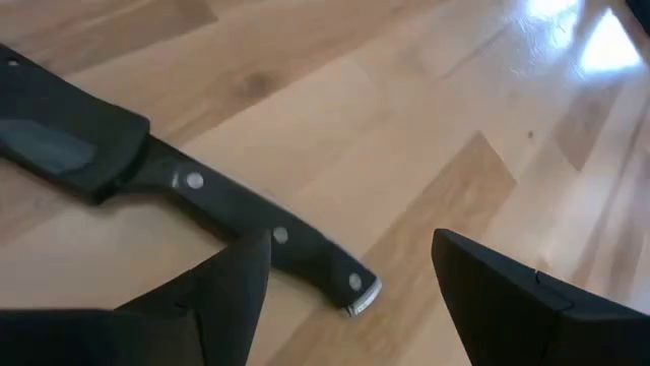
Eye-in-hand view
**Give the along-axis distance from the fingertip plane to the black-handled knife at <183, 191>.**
1.3 centimetres

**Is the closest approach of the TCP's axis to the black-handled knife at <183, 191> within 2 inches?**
no

